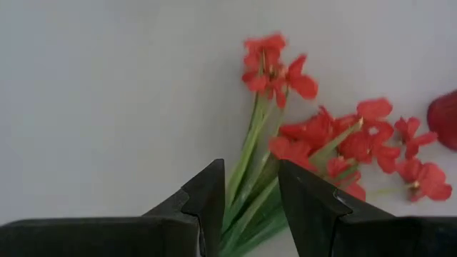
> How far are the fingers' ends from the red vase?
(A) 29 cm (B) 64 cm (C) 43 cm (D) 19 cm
D
